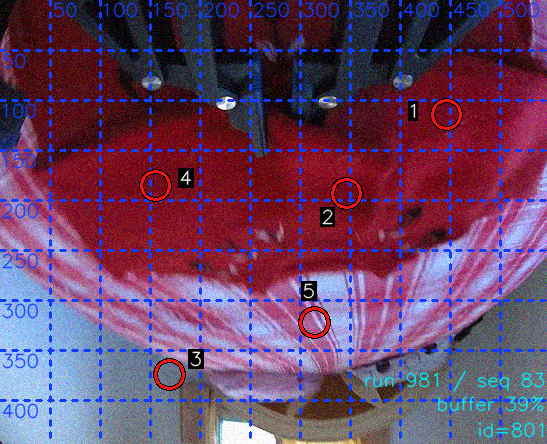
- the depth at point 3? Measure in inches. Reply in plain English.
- About 63.8 inches.
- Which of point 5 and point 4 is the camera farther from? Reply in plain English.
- Point 5.
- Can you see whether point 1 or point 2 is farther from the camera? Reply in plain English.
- I think point 2.
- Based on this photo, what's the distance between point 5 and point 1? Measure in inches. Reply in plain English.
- Somewhere around 17.0 inches.
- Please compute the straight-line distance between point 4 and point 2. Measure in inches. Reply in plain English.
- Around 5.8 inches, point to point.
